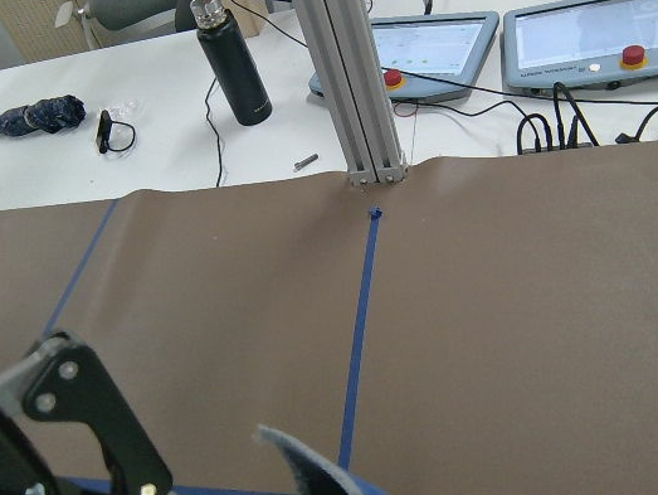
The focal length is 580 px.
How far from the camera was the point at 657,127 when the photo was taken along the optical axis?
30.08 inches

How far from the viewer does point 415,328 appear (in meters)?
0.567

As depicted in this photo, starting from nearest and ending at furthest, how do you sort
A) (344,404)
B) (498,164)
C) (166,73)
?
1. (344,404)
2. (498,164)
3. (166,73)

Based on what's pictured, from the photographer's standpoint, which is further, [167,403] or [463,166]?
[463,166]

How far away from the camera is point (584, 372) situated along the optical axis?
1.610ft

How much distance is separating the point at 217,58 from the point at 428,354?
2.170 feet

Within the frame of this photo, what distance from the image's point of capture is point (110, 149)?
1148 millimetres

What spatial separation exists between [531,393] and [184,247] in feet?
1.482

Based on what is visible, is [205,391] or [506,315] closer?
[506,315]

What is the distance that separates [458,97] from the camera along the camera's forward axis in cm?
93.5

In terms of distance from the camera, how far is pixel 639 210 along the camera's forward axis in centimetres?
57.9

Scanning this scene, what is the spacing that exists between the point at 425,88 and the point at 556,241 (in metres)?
0.437

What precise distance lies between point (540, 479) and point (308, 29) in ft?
1.450

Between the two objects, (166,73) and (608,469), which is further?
(166,73)

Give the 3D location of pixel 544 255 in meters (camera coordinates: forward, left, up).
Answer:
(0.578, -0.214, -0.008)

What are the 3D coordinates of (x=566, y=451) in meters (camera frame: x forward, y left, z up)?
(0.454, -0.186, -0.160)

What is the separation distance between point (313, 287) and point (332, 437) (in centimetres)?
17.4

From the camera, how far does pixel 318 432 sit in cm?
52.5

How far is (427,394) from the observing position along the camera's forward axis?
1.702 ft

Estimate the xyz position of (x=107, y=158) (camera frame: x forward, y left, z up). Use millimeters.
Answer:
(1131, 430, 173)

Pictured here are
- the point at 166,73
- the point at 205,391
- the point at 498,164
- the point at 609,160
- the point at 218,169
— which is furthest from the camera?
the point at 166,73

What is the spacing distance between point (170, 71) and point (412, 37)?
1.829 feet

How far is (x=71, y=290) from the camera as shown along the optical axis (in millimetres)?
749
